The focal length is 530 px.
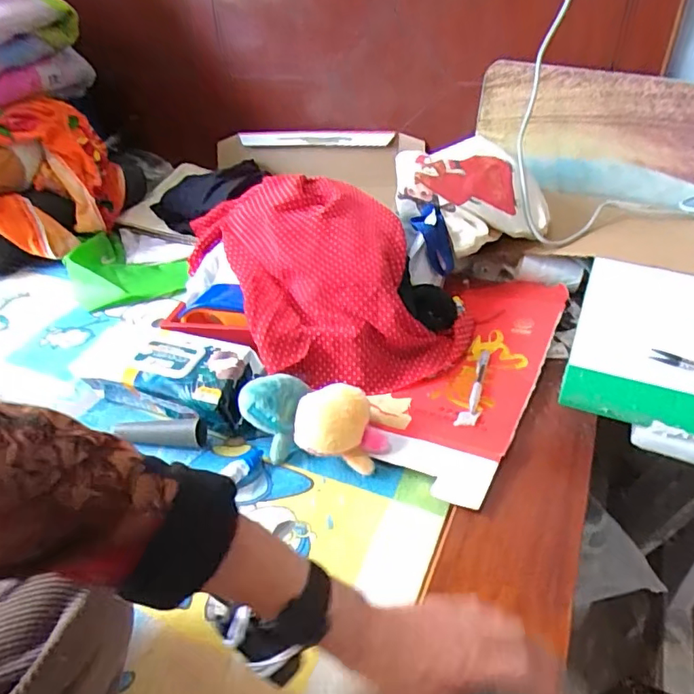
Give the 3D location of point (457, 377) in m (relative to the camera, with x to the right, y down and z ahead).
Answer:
(0.149, 0.041, 0.710)

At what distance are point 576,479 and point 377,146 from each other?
0.806 meters

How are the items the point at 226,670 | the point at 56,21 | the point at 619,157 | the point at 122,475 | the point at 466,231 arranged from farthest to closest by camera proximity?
1. the point at 56,21
2. the point at 619,157
3. the point at 466,231
4. the point at 226,670
5. the point at 122,475

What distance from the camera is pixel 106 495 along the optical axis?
1.006ft

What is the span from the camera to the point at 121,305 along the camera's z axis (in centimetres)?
89.1

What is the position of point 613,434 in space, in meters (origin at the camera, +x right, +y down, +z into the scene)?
(0.554, 0.182, 1.096)

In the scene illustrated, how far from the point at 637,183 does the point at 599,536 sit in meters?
0.594

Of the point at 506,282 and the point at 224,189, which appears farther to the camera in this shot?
the point at 224,189

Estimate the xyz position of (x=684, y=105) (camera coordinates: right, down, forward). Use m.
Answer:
(0.535, -0.382, 0.835)

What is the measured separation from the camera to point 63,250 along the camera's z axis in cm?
100.4

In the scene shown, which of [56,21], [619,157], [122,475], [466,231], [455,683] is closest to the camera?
[122,475]

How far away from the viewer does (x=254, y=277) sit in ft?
2.517

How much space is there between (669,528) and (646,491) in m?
0.148

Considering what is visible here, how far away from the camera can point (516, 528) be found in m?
0.530

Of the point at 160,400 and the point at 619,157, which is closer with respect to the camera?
the point at 160,400

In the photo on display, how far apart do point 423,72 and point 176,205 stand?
24.78 inches

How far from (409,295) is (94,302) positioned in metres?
0.542

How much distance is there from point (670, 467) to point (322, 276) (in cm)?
83.1

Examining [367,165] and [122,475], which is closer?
[122,475]

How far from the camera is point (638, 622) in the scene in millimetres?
1017

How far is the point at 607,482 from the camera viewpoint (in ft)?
3.716

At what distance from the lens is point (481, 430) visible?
62.6 cm

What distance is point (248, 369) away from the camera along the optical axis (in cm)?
70.4
